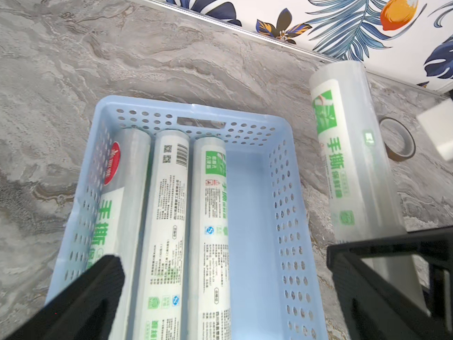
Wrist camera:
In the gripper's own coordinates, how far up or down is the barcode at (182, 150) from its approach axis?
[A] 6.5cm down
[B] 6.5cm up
[A] 6.5cm down
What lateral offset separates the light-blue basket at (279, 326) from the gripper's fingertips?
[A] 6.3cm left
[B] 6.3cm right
[B] 6.3cm right
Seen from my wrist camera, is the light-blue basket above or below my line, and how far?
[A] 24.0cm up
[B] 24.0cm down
[B] 24.0cm down
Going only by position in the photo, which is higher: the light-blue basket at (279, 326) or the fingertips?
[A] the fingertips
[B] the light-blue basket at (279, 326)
[A] the fingertips
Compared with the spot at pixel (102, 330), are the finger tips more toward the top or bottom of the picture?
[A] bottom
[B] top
[B] top
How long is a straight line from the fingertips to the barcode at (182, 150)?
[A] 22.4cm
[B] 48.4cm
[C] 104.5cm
[A] 22.4cm
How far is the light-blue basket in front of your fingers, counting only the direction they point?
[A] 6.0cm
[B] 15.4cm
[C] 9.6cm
[C] 9.6cm
